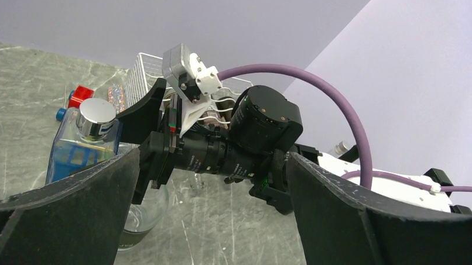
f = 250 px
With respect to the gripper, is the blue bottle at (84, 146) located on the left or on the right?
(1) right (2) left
(2) left
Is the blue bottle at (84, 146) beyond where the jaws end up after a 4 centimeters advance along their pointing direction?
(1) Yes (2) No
(1) Yes
